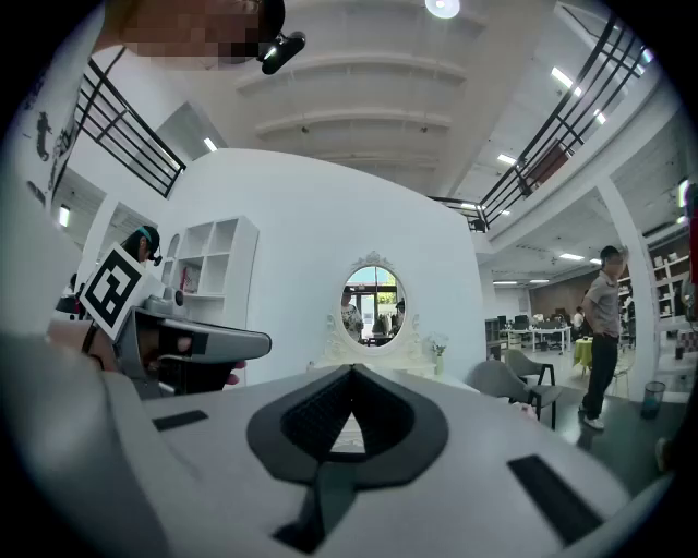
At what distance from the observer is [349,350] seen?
1051 mm

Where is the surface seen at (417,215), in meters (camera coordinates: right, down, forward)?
(0.559, -0.561, 1.291)

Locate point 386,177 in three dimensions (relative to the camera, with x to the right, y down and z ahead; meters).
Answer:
(1.076, -3.176, 4.479)

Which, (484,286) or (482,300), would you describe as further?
(484,286)

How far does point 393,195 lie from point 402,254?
0.58 meters

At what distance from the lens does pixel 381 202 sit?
1324mm

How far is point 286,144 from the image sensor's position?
3.68m

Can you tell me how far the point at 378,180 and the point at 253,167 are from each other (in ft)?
4.75

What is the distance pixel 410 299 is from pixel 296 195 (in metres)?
1.33

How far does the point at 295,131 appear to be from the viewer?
3398 mm

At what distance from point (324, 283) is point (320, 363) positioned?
1.810 feet

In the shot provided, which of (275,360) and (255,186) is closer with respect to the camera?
(275,360)

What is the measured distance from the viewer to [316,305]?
1.15m

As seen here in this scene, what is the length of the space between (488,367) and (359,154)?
5278 millimetres

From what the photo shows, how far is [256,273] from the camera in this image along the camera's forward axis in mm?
1252

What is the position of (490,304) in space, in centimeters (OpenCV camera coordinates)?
(369.0, 62.2, 360.3)

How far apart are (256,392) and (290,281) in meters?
1.22

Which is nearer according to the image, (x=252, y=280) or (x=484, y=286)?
(x=252, y=280)

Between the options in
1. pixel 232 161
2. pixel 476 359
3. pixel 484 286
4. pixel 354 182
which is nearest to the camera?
pixel 476 359

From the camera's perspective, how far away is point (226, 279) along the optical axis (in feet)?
3.28

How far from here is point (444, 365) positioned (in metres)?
1.01

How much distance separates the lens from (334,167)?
145.7 centimetres

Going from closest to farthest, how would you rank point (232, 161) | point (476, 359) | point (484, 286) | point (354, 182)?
point (476, 359) < point (354, 182) < point (232, 161) < point (484, 286)
